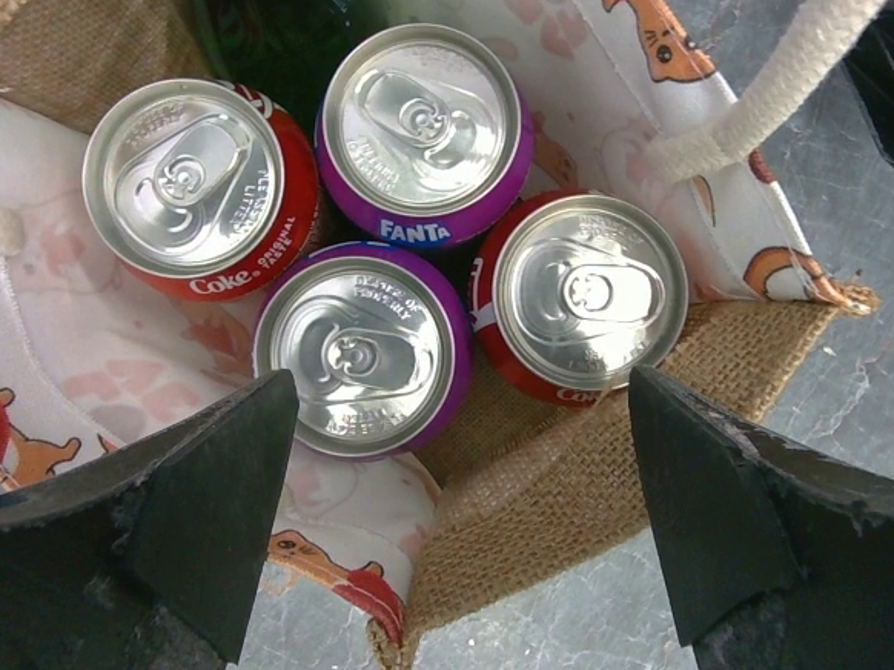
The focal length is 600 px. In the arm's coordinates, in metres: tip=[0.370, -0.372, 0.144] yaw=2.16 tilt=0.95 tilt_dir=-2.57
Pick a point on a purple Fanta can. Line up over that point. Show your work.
Purple Fanta can: at (364, 323)
Spot straight below the gripper: (458, 374)
Gap right in the image ≈ -0.024 m
Gap up in the image ≈ 0.014 m
Image right, in the arm's axes = (cos(yaw), sin(yaw)) = (cos(2.16), sin(2.16)) = (-0.556, 0.831)
Image up, in the arm's axes = (-sin(yaw), cos(yaw)) = (-0.831, -0.556)
Move = gap right * image right + gap up * image up = -0.024 * (-0.556, 0.831) + 0.014 * (-0.831, -0.556) = (0.002, -0.028) m
Target = tip + move = (0.370, -0.372) + (0.002, -0.028) = (0.372, -0.400) m
Distance to move = sqrt(0.002^2 + (-0.028)^2) = 0.028 m
Already lined up (within 0.02 m)? 0.028 >= 0.02, so no
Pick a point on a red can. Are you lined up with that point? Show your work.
Red can: at (205, 194)
Spot straight below the gripper: (458, 374)
Gap right in the image ≈ -0.067 m
Gap up in the image ≈ 0.049 m
Image right, in the arm's axes = (cos(yaw), sin(yaw)) = (cos(2.16), sin(2.16)) = (-0.556, 0.831)
Image up, in the arm's axes = (-sin(yaw), cos(yaw)) = (-0.831, -0.556)
Move = gap right * image right + gap up * image up = -0.067 * (-0.556, 0.831) + 0.049 * (-0.831, -0.556) = (-0.003, -0.083) m
Target = tip + move = (0.370, -0.372) + (-0.003, -0.083) = (0.367, -0.455) m
Distance to move = sqrt((-0.003)^2 + (-0.083)^2) = 0.083 m
Lined up (within 0.02 m)? 0.083 >= 0.02, so no
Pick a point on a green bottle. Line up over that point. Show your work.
Green bottle: at (280, 5)
Spot straight below the gripper: (458, 374)
Gap right in the image ≈ -0.047 m
Gap up in the image ≈ 0.100 m
Image right, in the arm's axes = (cos(yaw), sin(yaw)) = (cos(2.16), sin(2.16)) = (-0.556, 0.831)
Image up, in the arm's axes = (-sin(yaw), cos(yaw)) = (-0.831, -0.556)
Move = gap right * image right + gap up * image up = -0.047 * (-0.556, 0.831) + 0.100 * (-0.831, -0.556) = (-0.057, -0.095) m
Target = tip + move = (0.370, -0.372) + (-0.057, -0.095) = (0.313, -0.467) m
Distance to move = sqrt((-0.057)^2 + (-0.095)^2) = 0.111 m
Already lined up (within 0.02 m)? 0.111 >= 0.02, so no
